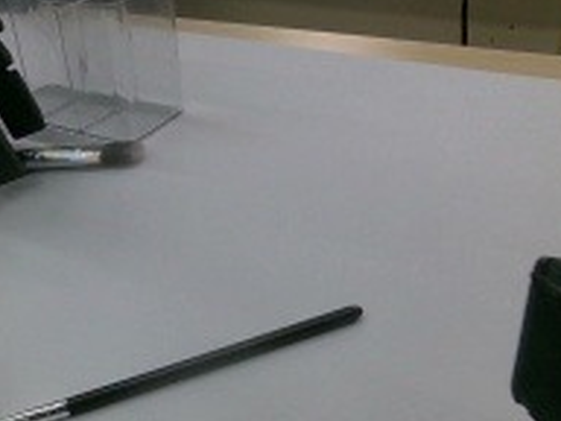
From where the camera stands, is pixel x=45, y=21 or pixel x=407, y=235 closer? Answer: pixel x=407, y=235
Pixel x=21, y=150 and pixel x=45, y=21: distance? Measure in cm. Number only. Answer: 7.6
whether pixel x=226, y=308 is farther from the viewer than pixel x=144, y=153 Answer: no
Tell me the distance from the viewpoint to pixel x=21, y=150. Measure in cm. Number only. Answer: 35.2
Work out whether pixel x=559, y=229 or pixel x=18, y=39 is the more distant one. Answer: pixel x=18, y=39
